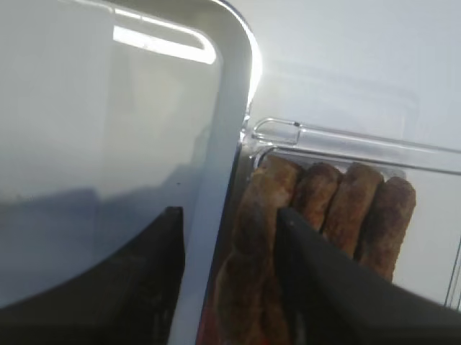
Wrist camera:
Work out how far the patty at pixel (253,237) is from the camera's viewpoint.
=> around 5.0 inches
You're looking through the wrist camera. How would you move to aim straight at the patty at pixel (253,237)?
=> 0.3 inches right and 0.1 inches down
